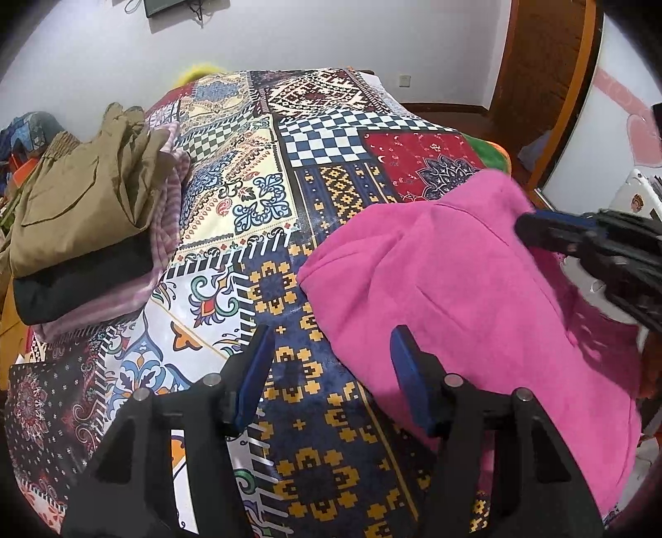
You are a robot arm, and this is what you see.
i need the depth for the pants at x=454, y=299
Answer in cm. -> 12.0 centimetres.
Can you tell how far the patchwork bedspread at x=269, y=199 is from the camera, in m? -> 0.211 metres.
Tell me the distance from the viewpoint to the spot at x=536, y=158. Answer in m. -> 1.071 metres.
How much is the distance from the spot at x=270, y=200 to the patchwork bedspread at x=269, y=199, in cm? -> 0.2 centimetres.
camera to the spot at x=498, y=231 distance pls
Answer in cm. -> 11.9 centimetres.
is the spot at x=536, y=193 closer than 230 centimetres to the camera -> Yes.
